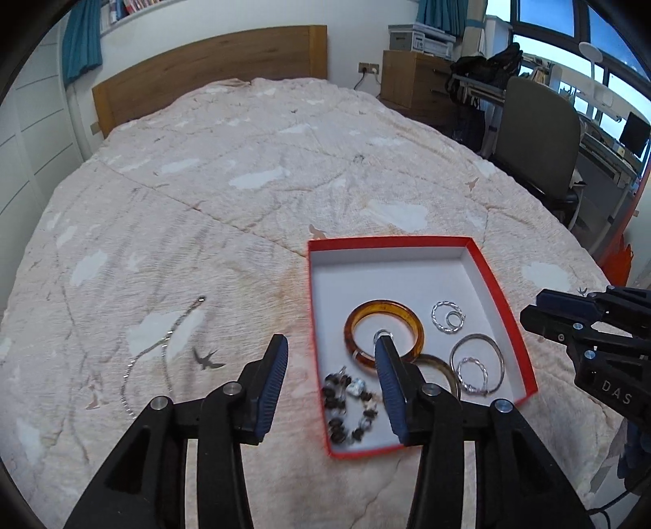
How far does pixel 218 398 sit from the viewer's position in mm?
71

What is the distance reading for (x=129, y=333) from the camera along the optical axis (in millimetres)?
217

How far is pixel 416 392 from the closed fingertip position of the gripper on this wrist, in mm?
62

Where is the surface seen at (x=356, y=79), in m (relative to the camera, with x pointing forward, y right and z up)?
(1.400, 0.188, 1.438)

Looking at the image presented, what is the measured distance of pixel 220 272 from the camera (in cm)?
27.8

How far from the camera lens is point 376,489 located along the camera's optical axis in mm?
143

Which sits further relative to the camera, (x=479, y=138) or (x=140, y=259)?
(x=479, y=138)

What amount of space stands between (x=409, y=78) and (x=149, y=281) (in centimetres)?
174.2

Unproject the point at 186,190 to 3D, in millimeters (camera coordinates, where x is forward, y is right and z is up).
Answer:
(418, -287, 172)

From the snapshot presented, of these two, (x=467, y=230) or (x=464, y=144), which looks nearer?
(x=467, y=230)

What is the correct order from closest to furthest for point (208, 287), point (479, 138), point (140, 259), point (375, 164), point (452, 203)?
point (208, 287) < point (140, 259) < point (452, 203) < point (375, 164) < point (479, 138)

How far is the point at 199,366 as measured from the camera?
204mm

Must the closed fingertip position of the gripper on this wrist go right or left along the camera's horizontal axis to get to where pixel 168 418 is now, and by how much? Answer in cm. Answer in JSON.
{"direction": "left", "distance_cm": 5.1}

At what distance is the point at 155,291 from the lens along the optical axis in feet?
0.85

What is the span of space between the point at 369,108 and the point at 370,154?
0.45 meters

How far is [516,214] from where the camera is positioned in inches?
14.76

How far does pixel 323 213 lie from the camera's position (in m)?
0.36

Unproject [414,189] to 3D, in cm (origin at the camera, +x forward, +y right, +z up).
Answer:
(41.4, 15.1, 15.9)

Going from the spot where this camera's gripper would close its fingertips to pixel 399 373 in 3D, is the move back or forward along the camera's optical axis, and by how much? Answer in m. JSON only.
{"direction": "back", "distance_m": 0.043}

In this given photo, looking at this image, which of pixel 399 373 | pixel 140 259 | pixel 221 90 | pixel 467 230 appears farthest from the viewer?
pixel 221 90

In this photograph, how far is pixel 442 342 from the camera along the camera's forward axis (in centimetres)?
23.2

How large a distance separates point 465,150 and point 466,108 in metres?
1.13

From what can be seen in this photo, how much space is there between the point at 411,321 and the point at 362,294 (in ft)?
0.20

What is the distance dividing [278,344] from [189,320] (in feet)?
0.58

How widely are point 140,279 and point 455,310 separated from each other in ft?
1.31

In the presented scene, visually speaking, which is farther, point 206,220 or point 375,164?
point 375,164

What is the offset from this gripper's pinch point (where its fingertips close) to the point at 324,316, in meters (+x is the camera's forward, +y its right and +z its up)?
(0.115, -0.006, -0.004)
